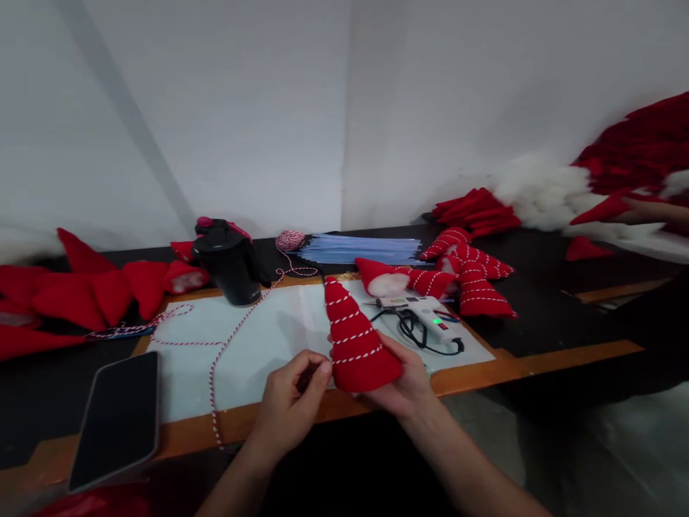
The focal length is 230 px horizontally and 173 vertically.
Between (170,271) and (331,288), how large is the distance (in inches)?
15.60

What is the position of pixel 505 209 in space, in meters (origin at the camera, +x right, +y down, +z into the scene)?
(0.493, -0.200, 0.750)

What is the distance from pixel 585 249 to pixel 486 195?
32.1 centimetres

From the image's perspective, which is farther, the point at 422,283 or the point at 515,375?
the point at 422,283

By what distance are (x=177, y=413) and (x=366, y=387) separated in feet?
0.826

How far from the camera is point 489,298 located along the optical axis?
1.421 ft

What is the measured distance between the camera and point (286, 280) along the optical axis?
520mm

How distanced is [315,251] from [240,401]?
0.436m

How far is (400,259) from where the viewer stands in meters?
0.611

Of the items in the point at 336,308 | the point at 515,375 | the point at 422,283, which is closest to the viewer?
the point at 336,308

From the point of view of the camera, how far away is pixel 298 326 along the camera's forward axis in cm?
39.8

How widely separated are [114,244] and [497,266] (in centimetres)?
105.1

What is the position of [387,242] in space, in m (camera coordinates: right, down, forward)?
(0.122, -0.060, 0.675)

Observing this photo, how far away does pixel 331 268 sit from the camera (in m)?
0.566

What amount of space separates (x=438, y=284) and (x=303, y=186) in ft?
1.534

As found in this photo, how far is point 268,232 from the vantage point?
67.9cm

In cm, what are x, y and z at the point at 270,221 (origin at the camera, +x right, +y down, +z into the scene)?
(-22.4, -14.6, 66.5)

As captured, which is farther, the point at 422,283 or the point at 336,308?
the point at 422,283

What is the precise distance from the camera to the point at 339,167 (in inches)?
24.02

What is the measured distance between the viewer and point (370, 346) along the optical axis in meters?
0.250

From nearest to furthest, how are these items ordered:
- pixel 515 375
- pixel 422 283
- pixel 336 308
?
pixel 336 308 < pixel 515 375 < pixel 422 283

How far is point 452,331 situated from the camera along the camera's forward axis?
385mm
